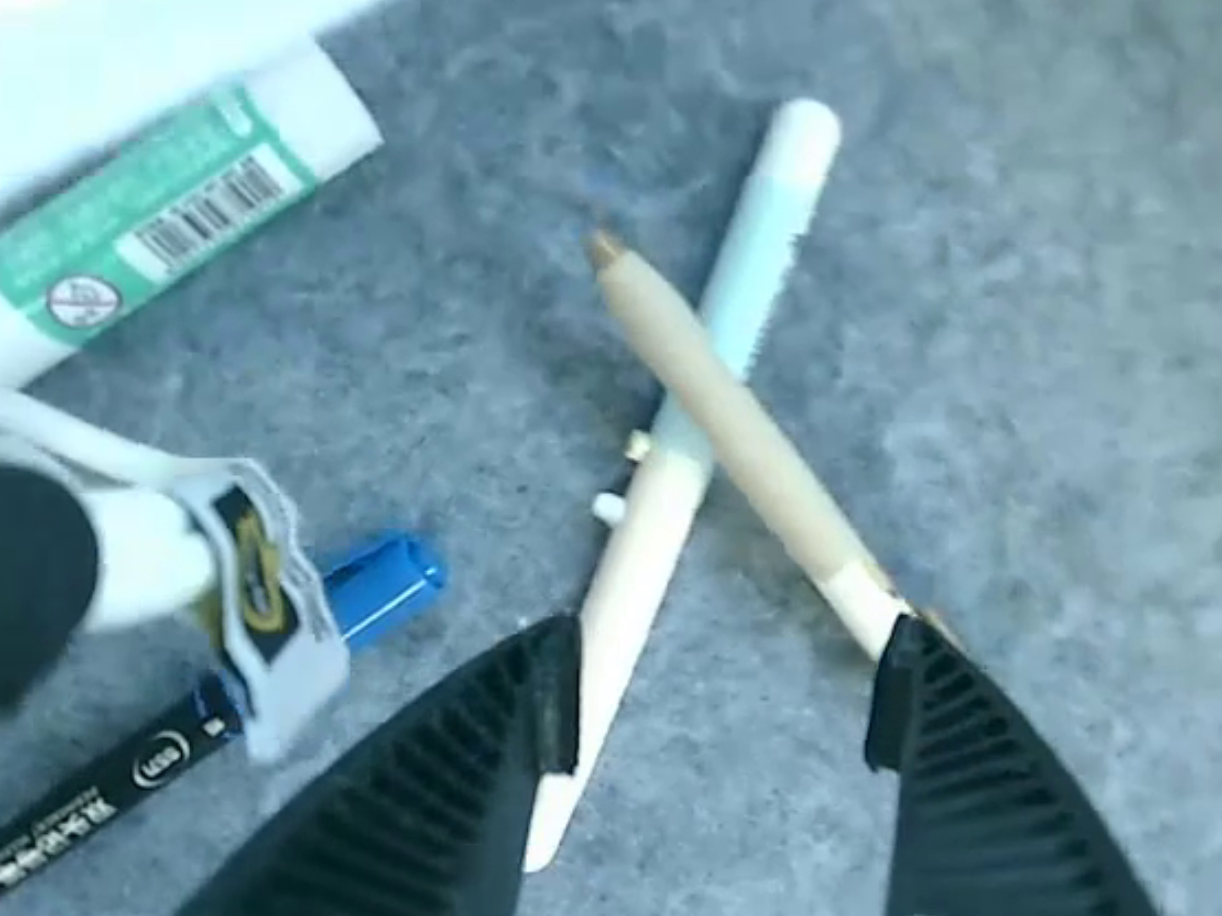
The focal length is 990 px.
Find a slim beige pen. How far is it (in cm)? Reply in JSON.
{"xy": [798, 500], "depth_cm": 16.9}
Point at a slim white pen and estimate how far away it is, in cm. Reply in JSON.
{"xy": [747, 282], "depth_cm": 17.2}
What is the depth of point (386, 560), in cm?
17.1
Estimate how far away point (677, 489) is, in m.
0.177
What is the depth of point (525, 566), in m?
0.180
